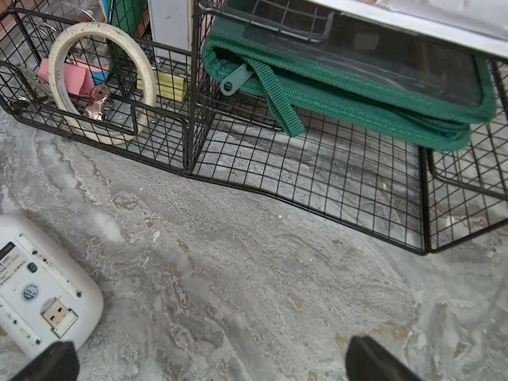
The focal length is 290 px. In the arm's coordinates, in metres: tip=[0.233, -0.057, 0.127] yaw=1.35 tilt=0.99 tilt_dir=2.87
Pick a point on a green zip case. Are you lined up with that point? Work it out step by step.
Green zip case: at (341, 92)
Spot straight below the gripper: (198, 355)
Error right in the picture ≈ 0.078 m
Error up in the picture ≈ 0.126 m
Picture right, in the arm's axes = (cos(yaw), sin(yaw)) = (cos(1.35), sin(1.35)) = (0.219, 0.976)
Picture up, in the arm's axes = (-sin(yaw), cos(yaw)) = (-0.976, 0.219)
Move = error right × picture right + error up × picture up = 0.078 × (0.219, 0.976) + 0.126 × (-0.976, 0.219) = (-0.106, 0.104) m
Target = tip + move = (0.233, -0.057) + (-0.106, 0.104) = (0.127, 0.047) m
Distance to move = √((-0.106)² + 0.104²) = 0.148 m
Lined up (within 0.02 m)? 0.148 ≥ 0.02, so no
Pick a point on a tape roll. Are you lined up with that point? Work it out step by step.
Tape roll: at (100, 82)
Spot straight below the gripper: (198, 355)
Error right in the picture ≈ -0.100 m
Error up in the picture ≈ 0.215 m
Picture right, in the arm's axes = (cos(yaw), sin(yaw)) = (cos(1.35), sin(1.35)) = (0.219, 0.976)
Picture up, in the arm's axes = (-sin(yaw), cos(yaw)) = (-0.976, 0.219)
Move = error right × picture right + error up × picture up = -0.100 × (0.219, 0.976) + 0.215 × (-0.976, 0.219) = (-0.232, -0.051) m
Target = tip + move = (0.233, -0.057) + (-0.232, -0.051) = (0.001, -0.108) m
Distance to move = √((-0.232)² + (-0.051)²) = 0.238 m
Lined up (within 0.02 m)? 0.238 ≥ 0.02, so no
